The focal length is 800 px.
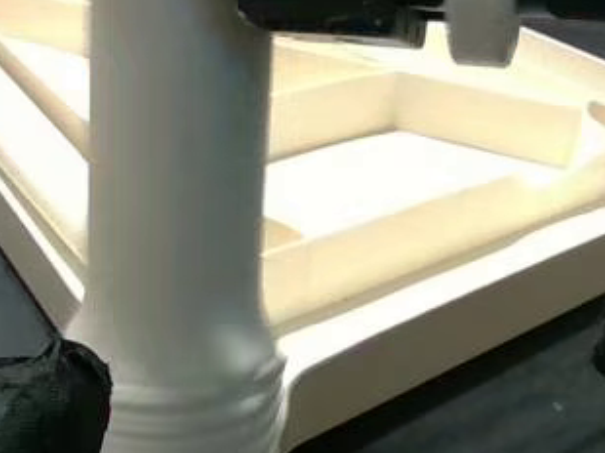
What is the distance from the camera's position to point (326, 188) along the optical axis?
341 millimetres

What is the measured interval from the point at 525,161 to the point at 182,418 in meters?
0.264

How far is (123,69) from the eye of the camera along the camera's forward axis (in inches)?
5.05

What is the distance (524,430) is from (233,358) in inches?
4.09

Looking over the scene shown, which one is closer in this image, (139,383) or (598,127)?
(139,383)

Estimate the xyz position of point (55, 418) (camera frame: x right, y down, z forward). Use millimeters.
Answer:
(-26, 20, 82)

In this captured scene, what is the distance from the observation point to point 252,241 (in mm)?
149

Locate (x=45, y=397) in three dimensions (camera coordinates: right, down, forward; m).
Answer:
(-0.027, 0.018, 0.082)

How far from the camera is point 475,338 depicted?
9.03 inches

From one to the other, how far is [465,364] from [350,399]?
4.7cm

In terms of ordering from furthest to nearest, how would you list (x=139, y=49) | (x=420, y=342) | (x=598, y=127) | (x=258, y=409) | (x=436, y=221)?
(x=598, y=127)
(x=436, y=221)
(x=420, y=342)
(x=258, y=409)
(x=139, y=49)

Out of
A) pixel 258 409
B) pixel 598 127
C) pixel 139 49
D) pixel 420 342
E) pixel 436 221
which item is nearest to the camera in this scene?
pixel 139 49

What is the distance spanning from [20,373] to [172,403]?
0.212ft

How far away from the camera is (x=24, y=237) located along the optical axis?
0.805ft

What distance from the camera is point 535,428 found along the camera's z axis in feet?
0.710

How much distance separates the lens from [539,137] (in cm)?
36.6

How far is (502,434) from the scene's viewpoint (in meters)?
0.213

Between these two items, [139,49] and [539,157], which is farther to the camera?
[539,157]

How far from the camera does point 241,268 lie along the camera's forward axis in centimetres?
14.7

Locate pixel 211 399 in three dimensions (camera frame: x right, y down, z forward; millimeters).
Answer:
(-18, 33, 149)

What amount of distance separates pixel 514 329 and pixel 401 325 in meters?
0.055

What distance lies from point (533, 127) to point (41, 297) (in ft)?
0.769
